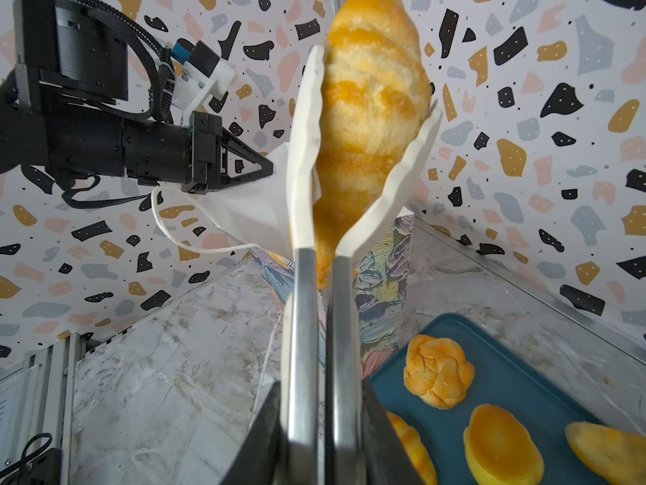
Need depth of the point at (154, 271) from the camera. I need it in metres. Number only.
0.587
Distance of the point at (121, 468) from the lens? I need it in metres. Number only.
0.371
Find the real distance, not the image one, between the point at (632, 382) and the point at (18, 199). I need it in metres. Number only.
0.912
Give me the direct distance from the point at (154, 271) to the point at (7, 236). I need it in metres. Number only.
0.220
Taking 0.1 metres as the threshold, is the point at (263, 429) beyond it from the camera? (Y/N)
N
